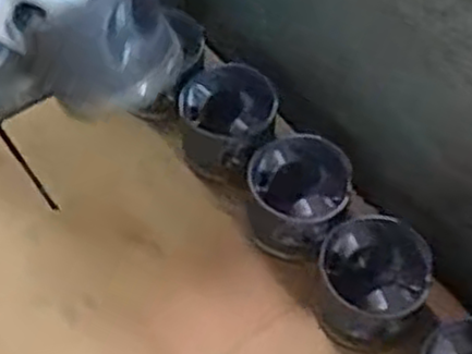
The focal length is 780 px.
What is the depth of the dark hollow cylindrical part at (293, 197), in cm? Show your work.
Edge pixels: (299, 133), (299, 259)
True size: about 11.4 cm
Size in pixels = 259 - 133 = 126 px
Depth = focal length * true size / size in pixels = 780 * 11.4 / 126 = 70.6 cm
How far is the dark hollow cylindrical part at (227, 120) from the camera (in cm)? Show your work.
Edge pixels: (224, 64), (223, 178)
True size: about 10.9 cm
Size in pixels = sqrt((224 - 223)^2 + (178 - 64)^2) = 114 px
Depth = focal length * true size / size in pixels = 780 * 10.9 / 114 = 74.6 cm
